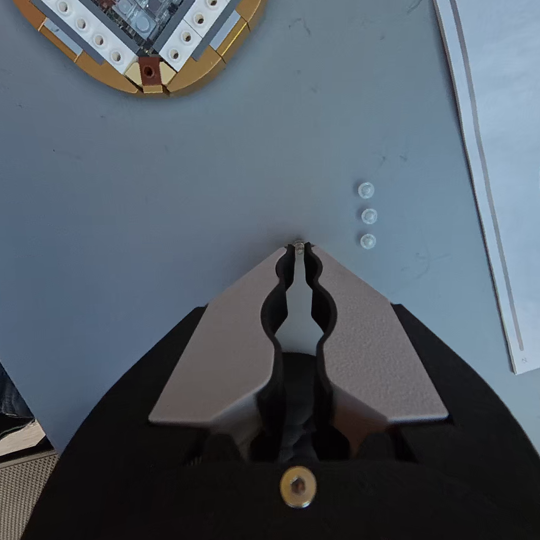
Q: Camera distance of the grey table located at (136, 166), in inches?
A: 6.2 inches
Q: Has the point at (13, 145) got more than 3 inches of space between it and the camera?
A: yes
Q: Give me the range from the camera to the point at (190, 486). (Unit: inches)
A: 2.0 inches
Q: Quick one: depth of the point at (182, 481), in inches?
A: 2.1 inches
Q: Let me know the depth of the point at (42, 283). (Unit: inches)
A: 7.0 inches
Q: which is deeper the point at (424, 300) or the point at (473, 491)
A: the point at (424, 300)
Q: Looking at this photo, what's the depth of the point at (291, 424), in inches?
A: 6.3 inches
